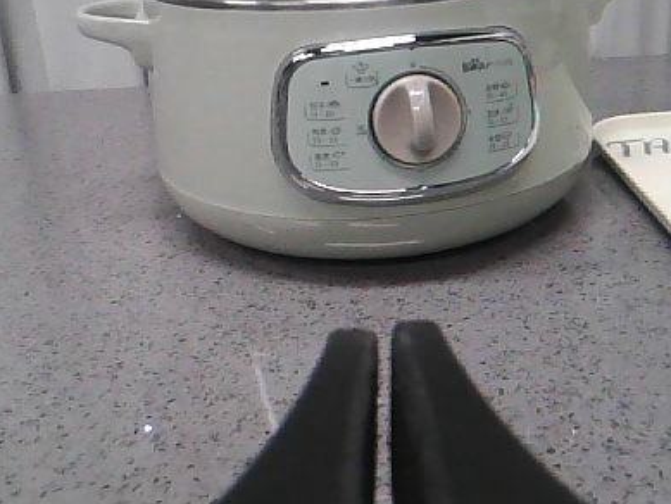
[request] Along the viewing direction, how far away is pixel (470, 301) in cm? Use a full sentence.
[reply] Pixel (470, 301) sits 38.9cm from the camera.
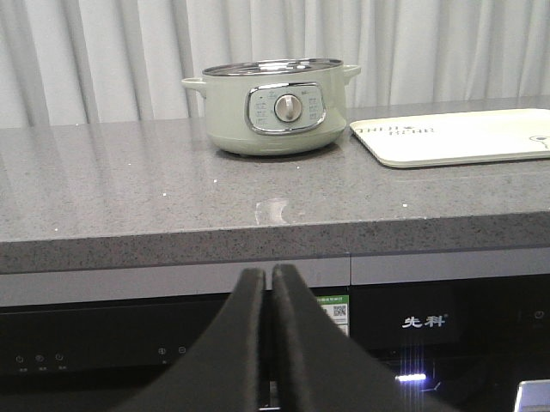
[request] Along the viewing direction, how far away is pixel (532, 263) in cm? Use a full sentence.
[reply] Pixel (532, 263) sits 47.8cm from the camera.
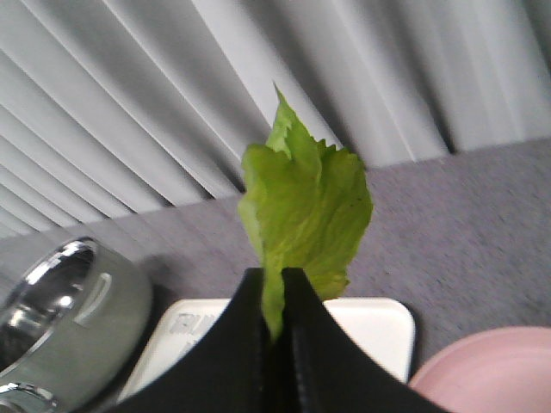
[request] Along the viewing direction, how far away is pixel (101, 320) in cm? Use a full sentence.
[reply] Pixel (101, 320) sits 57.1cm from the camera.
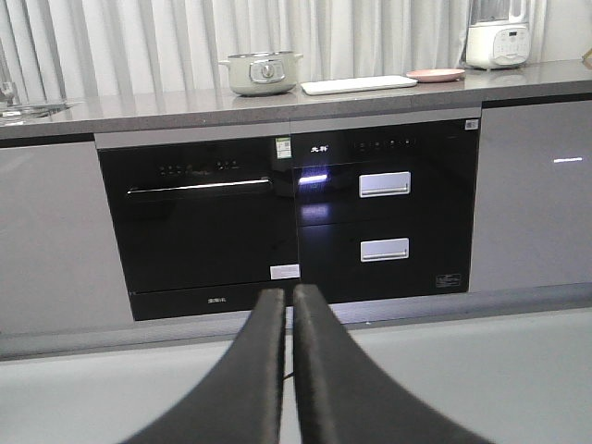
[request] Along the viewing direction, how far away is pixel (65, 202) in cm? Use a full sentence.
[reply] Pixel (65, 202) sits 143.2cm from the camera.
